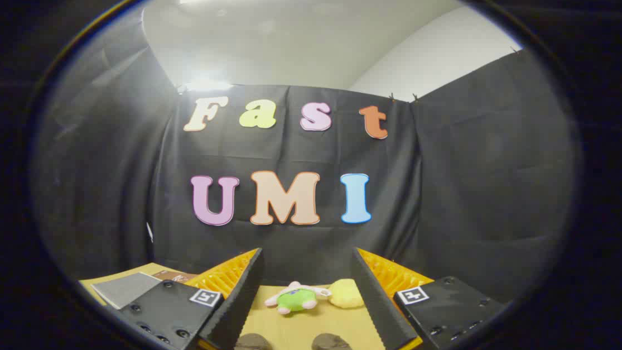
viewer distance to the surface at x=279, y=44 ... 1.412 m
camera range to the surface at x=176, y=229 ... 0.820 m
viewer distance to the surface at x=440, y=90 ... 0.856 m
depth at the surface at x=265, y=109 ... 1.095 m
